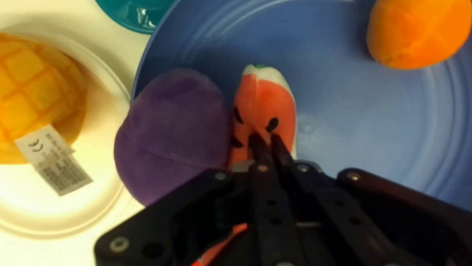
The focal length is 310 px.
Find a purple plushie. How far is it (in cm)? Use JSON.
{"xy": [175, 134], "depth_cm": 15.8}
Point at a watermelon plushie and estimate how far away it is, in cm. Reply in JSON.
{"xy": [266, 94], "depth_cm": 16.2}
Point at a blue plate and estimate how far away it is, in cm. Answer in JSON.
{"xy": [339, 103], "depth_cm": 22.8}
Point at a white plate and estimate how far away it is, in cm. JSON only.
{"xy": [18, 199], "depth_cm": 26.8}
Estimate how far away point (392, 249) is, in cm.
7.5
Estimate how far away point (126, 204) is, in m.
0.259
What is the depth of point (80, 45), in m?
0.226
